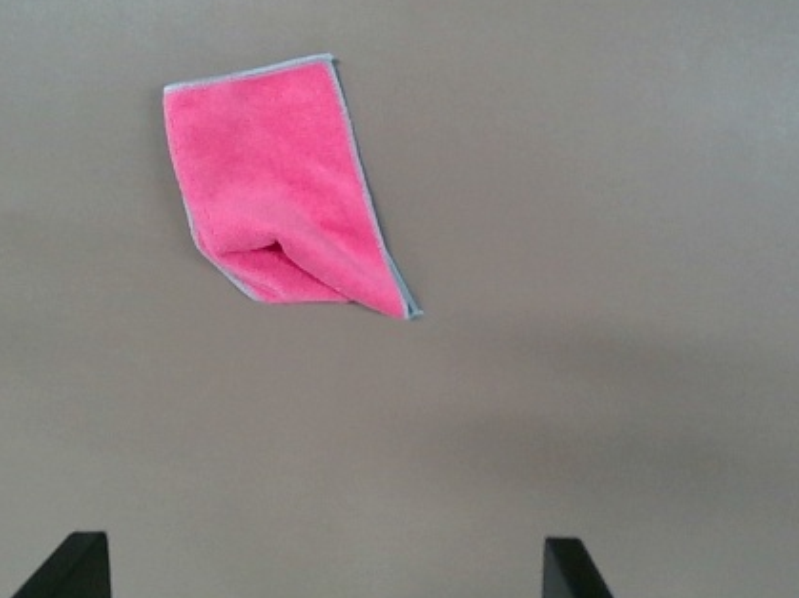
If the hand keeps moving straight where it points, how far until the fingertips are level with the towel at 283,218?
The towel at 283,218: 417mm.
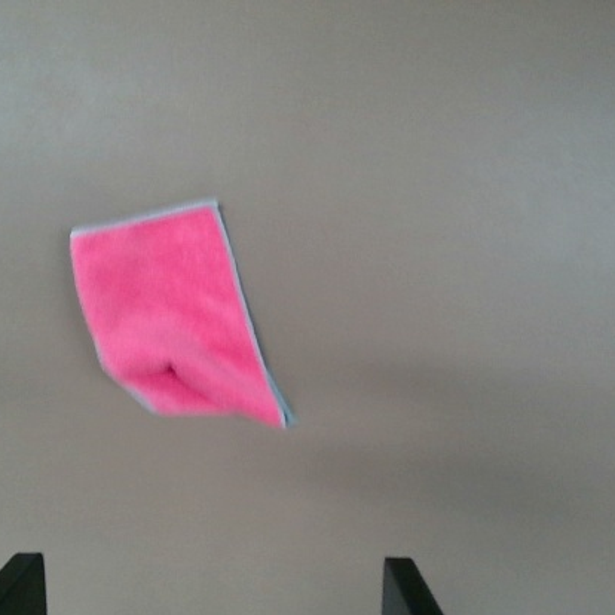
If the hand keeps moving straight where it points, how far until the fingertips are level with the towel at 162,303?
The towel at 162,303: 352mm.
